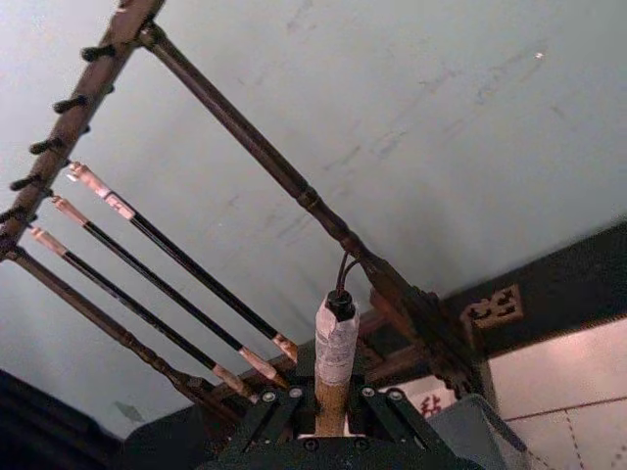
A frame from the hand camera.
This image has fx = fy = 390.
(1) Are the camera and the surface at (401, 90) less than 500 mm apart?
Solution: Yes
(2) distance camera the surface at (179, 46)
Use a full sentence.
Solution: The camera is separated from the surface at (179, 46) by 314 mm.
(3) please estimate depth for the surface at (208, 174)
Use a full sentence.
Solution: The camera is separated from the surface at (208, 174) by 385 mm.
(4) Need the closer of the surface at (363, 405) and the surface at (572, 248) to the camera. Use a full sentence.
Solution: The surface at (363, 405) and the surface at (572, 248) differ in depth, and the closer of them is the surface at (363, 405).
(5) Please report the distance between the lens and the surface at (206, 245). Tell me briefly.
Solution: The surface at (206, 245) sits 446 mm from the camera.
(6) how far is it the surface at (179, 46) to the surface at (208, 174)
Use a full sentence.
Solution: Between the surface at (179, 46) and the surface at (208, 174), the distance is 119 mm.
